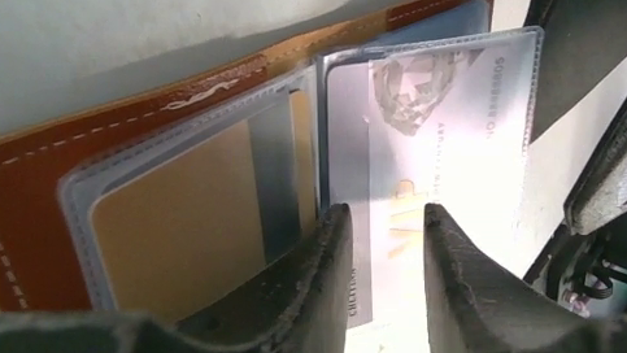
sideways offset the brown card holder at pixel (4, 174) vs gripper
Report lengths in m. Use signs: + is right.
-0.056
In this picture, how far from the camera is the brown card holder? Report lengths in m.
0.082
